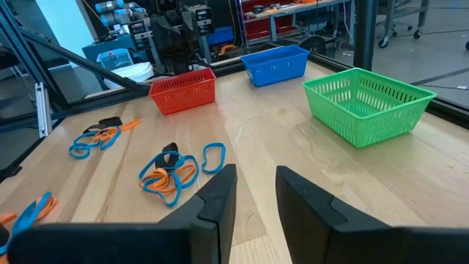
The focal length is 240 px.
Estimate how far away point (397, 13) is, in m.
3.358
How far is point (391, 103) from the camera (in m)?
0.359
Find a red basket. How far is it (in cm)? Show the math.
Pixel: (183, 92)
Endpoints: (153, 100), (214, 83)
Size in the image = √((214 - 153)² + (100 - 83)²) = 63 px
Actual size ≈ 13.8 cm
Distance = focal length × actual size / size in the image = 240 × 13.8 / 63 = 52.6 cm
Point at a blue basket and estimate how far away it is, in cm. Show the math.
Pixel: (275, 65)
Endpoints: (247, 72), (307, 57)
Size in the image = √((307 - 247)² + (72 - 57)²) = 62 px
Actual size ≈ 14.9 cm
Distance = focal length × actual size / size in the image = 240 × 14.9 / 62 = 57.7 cm
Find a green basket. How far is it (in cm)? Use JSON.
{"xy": [370, 106], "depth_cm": 40.0}
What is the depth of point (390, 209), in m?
0.237
